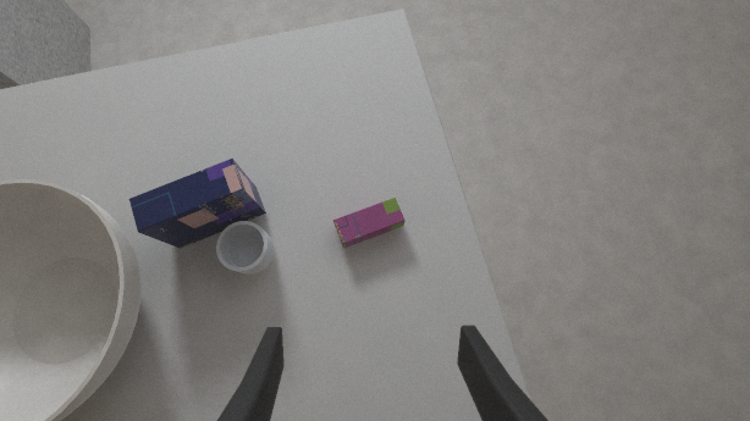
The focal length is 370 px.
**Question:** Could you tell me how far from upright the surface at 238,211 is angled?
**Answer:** 0 degrees.

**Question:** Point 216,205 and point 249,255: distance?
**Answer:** 58 mm.

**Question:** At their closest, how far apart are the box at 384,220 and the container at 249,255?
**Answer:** 53 mm.

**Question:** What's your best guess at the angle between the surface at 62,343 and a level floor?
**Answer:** 0 degrees.

